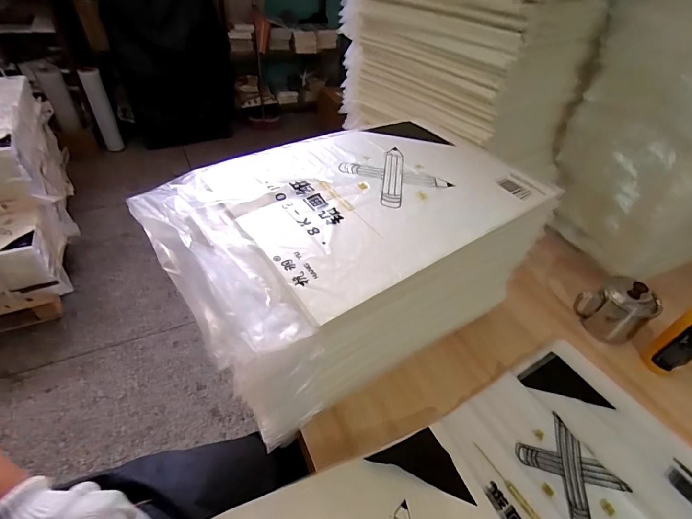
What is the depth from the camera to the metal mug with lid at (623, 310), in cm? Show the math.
Opposite edges: (585, 329), (651, 290)
Actual size across the line of sight ≈ 13.7 cm
Size in pixels = sqrt((651 - 585)^2 + (329 - 290)^2) = 77 px
Focal length ≈ 370 px
Depth = focal length * actual size / size in pixels = 370 * 13.7 / 77 = 65.8 cm
